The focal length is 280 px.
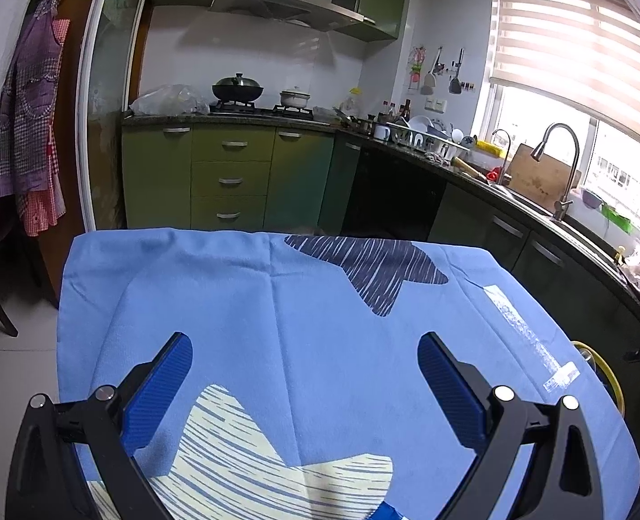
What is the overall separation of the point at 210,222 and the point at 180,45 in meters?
1.293

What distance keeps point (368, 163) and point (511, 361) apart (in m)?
1.321

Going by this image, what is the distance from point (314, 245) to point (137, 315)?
217 mm

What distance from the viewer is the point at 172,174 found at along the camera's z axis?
1.294 m

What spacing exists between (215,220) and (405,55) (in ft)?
6.000

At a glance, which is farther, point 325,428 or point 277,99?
point 277,99

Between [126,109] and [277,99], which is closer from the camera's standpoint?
[126,109]

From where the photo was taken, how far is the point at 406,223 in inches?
48.20

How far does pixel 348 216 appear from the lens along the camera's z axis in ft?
5.296

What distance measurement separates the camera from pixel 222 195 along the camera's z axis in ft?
4.933

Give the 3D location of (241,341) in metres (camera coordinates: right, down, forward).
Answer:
(-0.065, 0.068, 0.217)

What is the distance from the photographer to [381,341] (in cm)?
25.1

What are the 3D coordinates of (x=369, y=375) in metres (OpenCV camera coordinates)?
(0.043, 0.097, 0.215)

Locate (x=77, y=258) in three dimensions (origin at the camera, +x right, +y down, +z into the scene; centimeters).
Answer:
(-28.2, -0.1, 22.9)

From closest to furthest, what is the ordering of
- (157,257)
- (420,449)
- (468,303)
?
(420,449) → (157,257) → (468,303)

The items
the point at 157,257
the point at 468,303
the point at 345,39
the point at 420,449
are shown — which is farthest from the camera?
the point at 345,39

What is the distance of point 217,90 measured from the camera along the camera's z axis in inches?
53.55

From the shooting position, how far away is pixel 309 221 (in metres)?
1.895

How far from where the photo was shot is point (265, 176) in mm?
1568

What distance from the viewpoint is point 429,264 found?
380mm

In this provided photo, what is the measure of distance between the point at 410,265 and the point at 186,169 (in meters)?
1.372

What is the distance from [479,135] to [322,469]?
1.814m

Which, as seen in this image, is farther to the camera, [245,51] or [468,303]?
[245,51]
